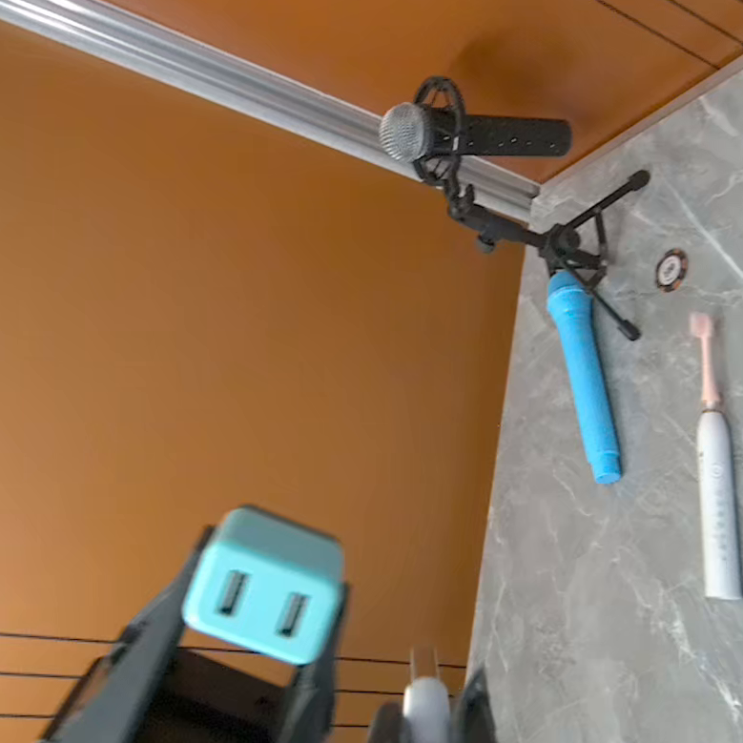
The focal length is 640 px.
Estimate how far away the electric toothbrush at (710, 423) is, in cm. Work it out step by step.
True size ≈ 21.6 cm
Edges: (702, 314), (724, 599)
Size in pixels = sqrt((724 - 702)^2 + (599 - 314)^2) = 286 px
Depth = focal length * true size / size in pixels = 640 * 21.6 / 286 = 48.3 cm
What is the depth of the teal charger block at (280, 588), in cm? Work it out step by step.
True size ≈ 4.2 cm
Edges: (198, 559), (340, 610)
Size in pixels = sqrt((340 - 198)^2 + (610 - 559)^2) = 151 px
Depth = focal length * true size / size in pixels = 640 * 4.2 / 151 = 17.8 cm
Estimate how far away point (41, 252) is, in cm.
70.2
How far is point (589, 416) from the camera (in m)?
0.646
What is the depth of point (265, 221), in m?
0.809
